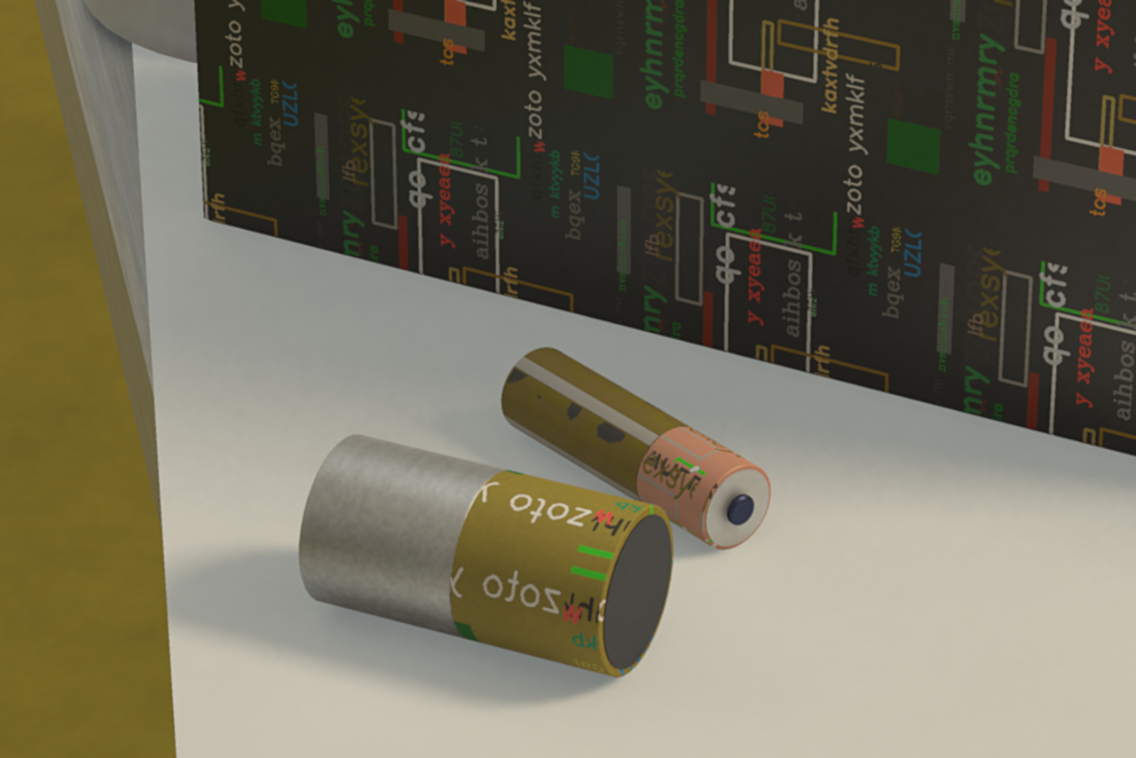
- Please tell me the depth of the surface at 467,114 as seen from the camera.
[1] 78.5 cm [2] 131.1 cm
- 1
- Please tell me the depth of the battery at 486,554 as seen from the camera.
[1] 68.4 cm [2] 277.4 cm [3] 137.8 cm
- 1
- Please tell me the depth of the surface at 1055,742 as seen from the camera.
[1] 139.2 cm [2] 32.9 cm [3] 67.7 cm
- 3
- Please tell me the depth of the surface at 430,616 as seen from the camera.
[1] 69.3 cm [2] 108.2 cm
- 1
- Please tell me the depth of the surface at 397,520 as seen from the camera.
[1] 36.8 cm [2] 129.3 cm [3] 69.0 cm
- 3
- Please tell me the depth of the surface at 172,367 as seen from the camera.
[1] 241.4 cm [2] 425.6 cm [3] 137.0 cm [4] 77.7 cm
- 4
- From where this photo was taken, how far away is the surface at 378,94?
[1] 130.3 cm [2] 79.3 cm
- 2
- From the camera, how far is the surface at 445,16?
[1] 170.6 cm [2] 77.9 cm
- 2
